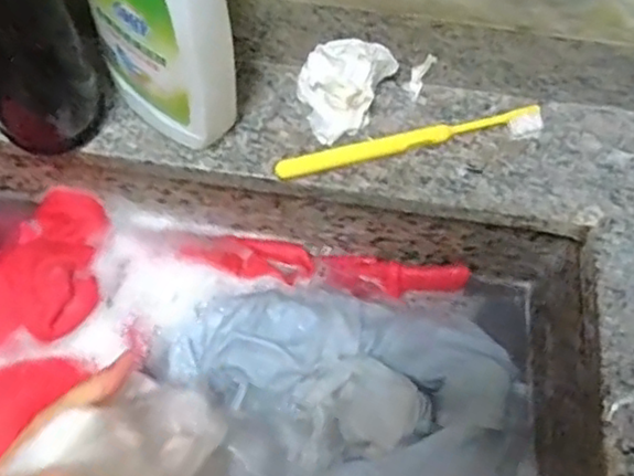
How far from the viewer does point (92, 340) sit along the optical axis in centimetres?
49.5

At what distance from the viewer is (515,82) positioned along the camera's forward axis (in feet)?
1.56

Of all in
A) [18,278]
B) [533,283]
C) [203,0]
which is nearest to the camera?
[203,0]

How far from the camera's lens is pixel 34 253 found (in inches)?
19.49

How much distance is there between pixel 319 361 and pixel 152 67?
0.22 m

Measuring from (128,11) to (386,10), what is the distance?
0.15 meters

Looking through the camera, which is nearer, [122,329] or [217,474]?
[217,474]

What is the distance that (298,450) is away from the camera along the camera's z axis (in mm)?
471

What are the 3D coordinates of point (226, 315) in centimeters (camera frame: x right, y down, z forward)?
(-6.3, 5.4, 49.6)

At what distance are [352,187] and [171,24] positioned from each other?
155 mm

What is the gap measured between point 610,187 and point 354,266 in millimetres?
188

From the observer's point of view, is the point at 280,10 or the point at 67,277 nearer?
the point at 280,10

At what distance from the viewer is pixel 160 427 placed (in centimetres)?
41.7

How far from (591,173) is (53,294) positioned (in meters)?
0.36

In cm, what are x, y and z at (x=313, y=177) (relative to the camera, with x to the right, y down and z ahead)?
(-0.2, -3.8, 44.7)

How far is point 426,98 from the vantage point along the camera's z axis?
1.574 feet

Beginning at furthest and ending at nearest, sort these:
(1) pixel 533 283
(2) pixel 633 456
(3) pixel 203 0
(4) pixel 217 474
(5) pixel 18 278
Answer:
(1) pixel 533 283, (5) pixel 18 278, (4) pixel 217 474, (2) pixel 633 456, (3) pixel 203 0

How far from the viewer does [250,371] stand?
1.591ft

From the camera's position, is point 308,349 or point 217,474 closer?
point 217,474

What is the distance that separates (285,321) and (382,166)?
130mm

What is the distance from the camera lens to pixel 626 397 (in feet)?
1.32

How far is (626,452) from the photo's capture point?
39.0 centimetres

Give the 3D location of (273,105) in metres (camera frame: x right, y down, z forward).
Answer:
(-0.029, -0.088, 0.470)
